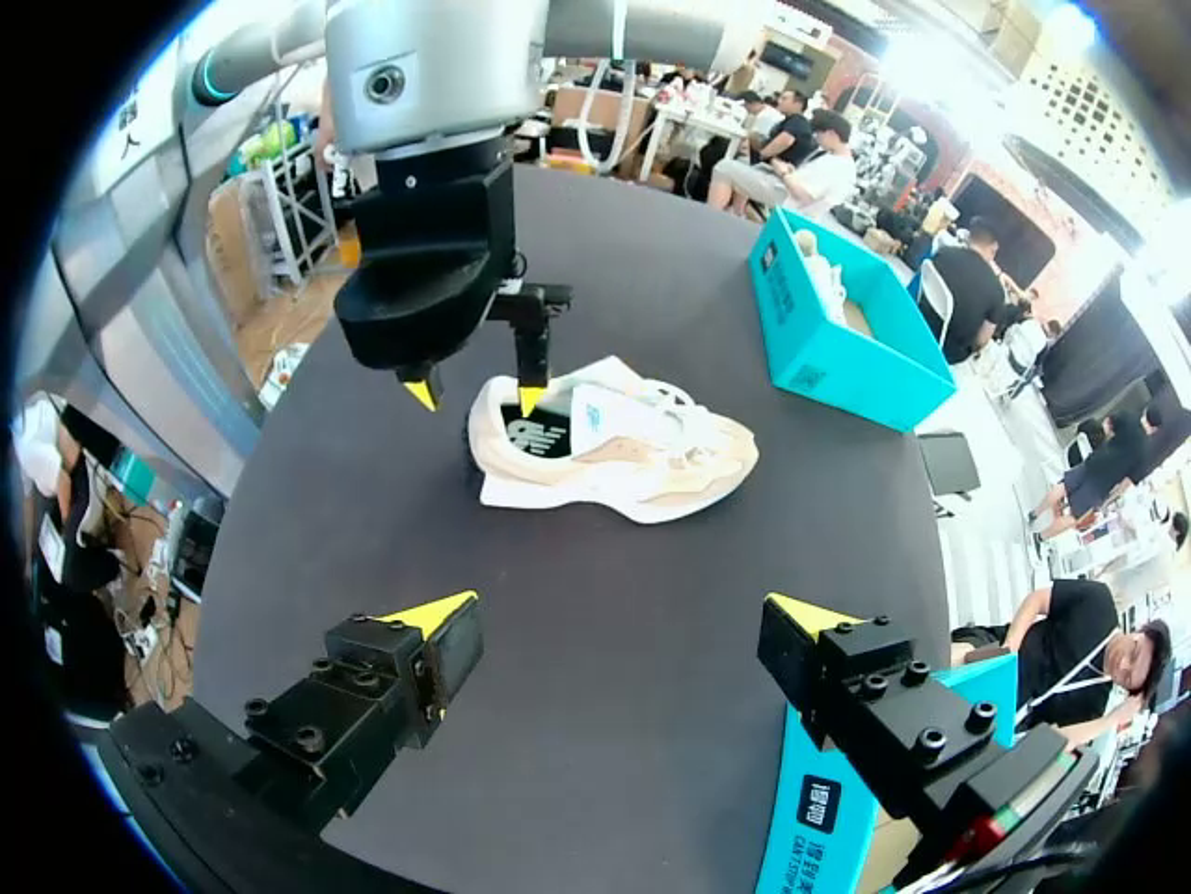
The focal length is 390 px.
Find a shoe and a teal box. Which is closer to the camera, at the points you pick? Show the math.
Shoe: pixel (615, 438), depth: about 32.5 cm
Teal box: pixel (890, 377), depth: about 46.1 cm
Compare the depths: 32.5 < 46.1
Answer: shoe
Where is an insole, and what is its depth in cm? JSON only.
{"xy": [540, 433], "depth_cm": 36.1}
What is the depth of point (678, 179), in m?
2.185
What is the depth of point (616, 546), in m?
0.368
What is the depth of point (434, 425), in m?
0.384
